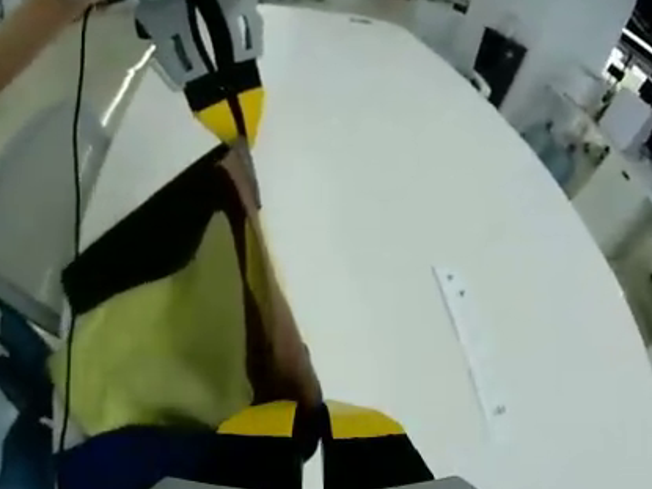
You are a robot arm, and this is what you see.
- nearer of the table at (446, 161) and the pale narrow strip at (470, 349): the pale narrow strip
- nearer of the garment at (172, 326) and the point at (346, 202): the garment at (172, 326)
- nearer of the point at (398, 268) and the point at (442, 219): the point at (398, 268)
